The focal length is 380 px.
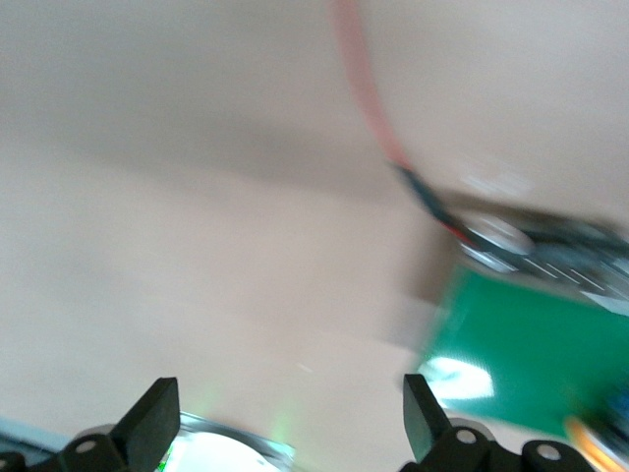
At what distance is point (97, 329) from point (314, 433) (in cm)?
33.4

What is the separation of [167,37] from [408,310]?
303mm

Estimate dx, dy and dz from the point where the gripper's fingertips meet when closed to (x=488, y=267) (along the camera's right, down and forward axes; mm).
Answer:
(118, -45, 74)

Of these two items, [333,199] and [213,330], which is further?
[213,330]

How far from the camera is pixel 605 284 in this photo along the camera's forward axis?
239 millimetres

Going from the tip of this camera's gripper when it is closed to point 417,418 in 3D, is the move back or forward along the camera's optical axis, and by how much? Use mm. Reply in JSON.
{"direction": "back", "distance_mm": 36}

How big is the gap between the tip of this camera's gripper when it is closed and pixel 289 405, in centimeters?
38.9

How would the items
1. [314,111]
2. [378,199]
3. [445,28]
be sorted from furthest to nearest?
1. [378,199]
2. [314,111]
3. [445,28]

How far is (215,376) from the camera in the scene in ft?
1.686

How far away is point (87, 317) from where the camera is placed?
0.498m

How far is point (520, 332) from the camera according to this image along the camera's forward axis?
0.857 feet

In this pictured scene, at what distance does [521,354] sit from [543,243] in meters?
0.089

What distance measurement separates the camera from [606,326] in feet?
0.793

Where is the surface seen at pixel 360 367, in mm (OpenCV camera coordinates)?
(49, 145, 434)

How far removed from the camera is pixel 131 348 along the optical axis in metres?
0.521

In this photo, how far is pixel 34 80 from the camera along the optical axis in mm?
309

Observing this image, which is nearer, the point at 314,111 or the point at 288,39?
the point at 288,39

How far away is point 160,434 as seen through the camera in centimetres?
13.2

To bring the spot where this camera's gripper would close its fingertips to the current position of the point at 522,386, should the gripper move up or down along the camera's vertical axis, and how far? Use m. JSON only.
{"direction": "down", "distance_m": 0.050}

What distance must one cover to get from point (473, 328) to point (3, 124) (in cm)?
43.6

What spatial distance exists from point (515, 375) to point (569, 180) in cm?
14.7

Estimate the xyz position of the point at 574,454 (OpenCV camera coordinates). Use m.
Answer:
(0.064, 0.053, 0.094)

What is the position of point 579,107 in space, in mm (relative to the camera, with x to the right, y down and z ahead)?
(164, -83, 236)

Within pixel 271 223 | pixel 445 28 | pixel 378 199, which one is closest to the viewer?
pixel 445 28

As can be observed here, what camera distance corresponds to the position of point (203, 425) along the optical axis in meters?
0.610

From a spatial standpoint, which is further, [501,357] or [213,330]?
[213,330]

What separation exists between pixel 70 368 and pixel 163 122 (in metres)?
0.493
